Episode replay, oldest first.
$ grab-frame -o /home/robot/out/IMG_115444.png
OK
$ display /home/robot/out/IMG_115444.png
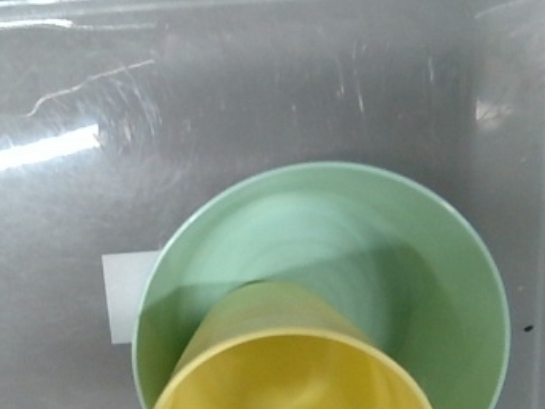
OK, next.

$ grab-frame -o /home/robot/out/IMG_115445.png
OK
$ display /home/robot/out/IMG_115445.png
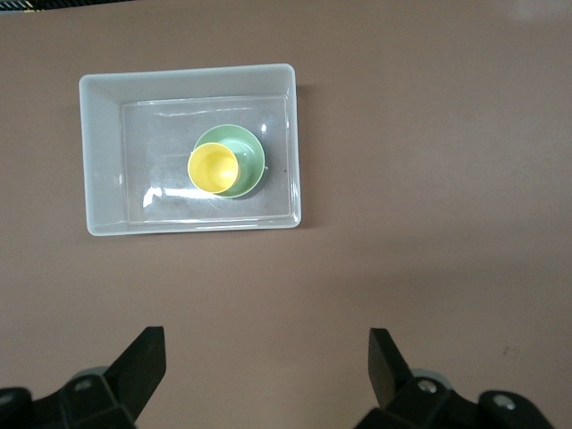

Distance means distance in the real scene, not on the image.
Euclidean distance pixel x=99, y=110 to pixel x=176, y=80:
134 millimetres.
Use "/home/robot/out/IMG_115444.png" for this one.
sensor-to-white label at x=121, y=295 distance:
228 millimetres.
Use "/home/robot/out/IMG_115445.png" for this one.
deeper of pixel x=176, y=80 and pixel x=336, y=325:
Pixel x=336, y=325.
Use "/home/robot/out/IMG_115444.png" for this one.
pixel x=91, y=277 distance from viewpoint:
226 millimetres.
